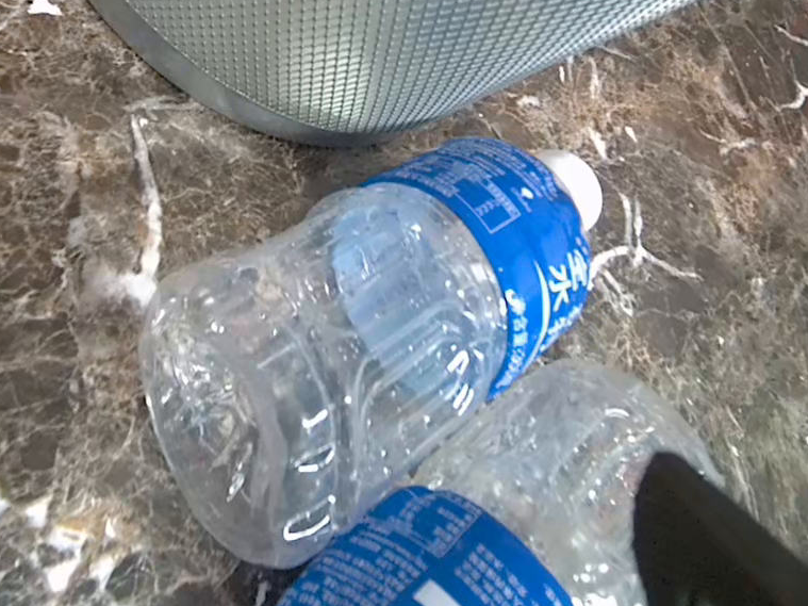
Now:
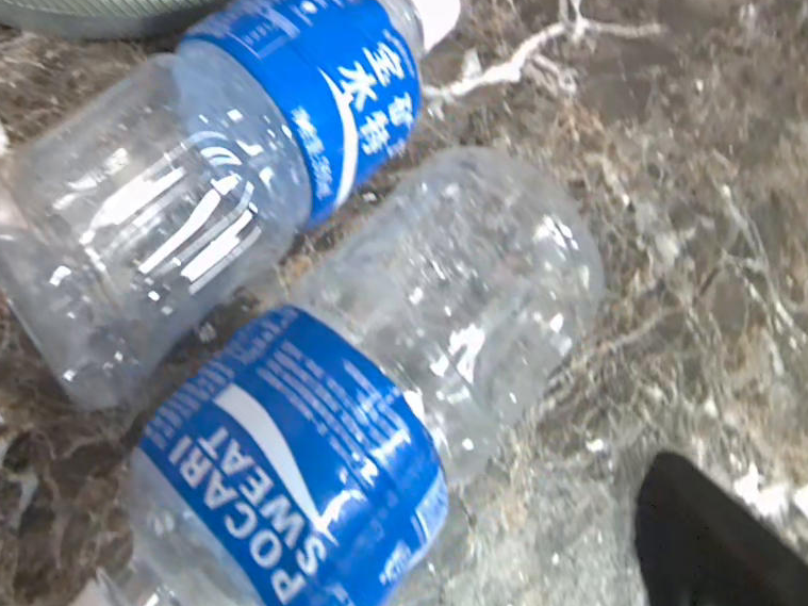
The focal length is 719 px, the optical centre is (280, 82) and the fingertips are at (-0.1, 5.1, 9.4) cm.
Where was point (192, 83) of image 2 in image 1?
[415, 233]
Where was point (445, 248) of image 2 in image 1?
[610, 476]
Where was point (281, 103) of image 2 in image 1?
[503, 285]
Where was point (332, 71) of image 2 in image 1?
[546, 267]
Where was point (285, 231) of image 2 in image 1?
[462, 410]
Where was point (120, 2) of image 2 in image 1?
[297, 105]
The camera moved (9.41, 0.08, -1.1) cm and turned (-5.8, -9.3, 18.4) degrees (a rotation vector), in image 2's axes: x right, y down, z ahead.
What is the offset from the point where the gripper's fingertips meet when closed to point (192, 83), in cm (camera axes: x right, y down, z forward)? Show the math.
Match in image 1: (415, 233)
Lens distortion: small
Corrected for the turn = (415, 233) rotated by (5.8, 9.3, -18.4) degrees = (568, 94)
Disparity in x = 568 - 192 = 376 px
Pixels from centre = 568 - 280 = 288 px
Depth = (focal length × move right - pixels from centre × move ahead) / disparity = (719 × 9.41 - 288 × (-1.1)) / 376 = (6765.79 - (-316.8)) / 376 = 7082.59 / 376 = 18.8 cm
Right of the camera = (x - centre x) × depth / focal length = (192 - 280) × 18.8 / 719 = -2.3 cm
Down from the camera = (y - centre y) × depth / focal length = (83 - 82) × 18.8 / 719 = 0.0 cm
From the fingertips = (right, down, depth) - fingertips = (-2.3, 0.0, 18.8) - (-0.1, 5.1, 9.4) = (-2.2, -5.1, 9.4) cm
Between the fingers? no
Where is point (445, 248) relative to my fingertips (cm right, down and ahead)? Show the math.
Match in image 1: (610, 476)
Lens distortion: small
Corrected for the turn = (610, 476) rotated by (5.8, 9.3, -18.4) degrees = (851, 275)
Disparity in x = 851 - 445 = 406 px
Pixels from centre = 851 - 280 = 571 px
Depth = (focal length × move right - pixels from centre × move ahead) / disparity = (719 × 9.41 - 571 × (-1.1)) / 406 = (6765.79 - (-628.1)) / 406 = 7393.89 / 406 = 18.2 cm
Right of the camera ≈ 4.2 cm
Down from the camera ≈ 3.9 cm
From the fingertips = (right, down, depth) - fingertips = (4.2, 3.9, 18.2) - (-0.1, 5.1, 9.4) = (4.3, -1.2, 8.8) cm
Between the fingers? no
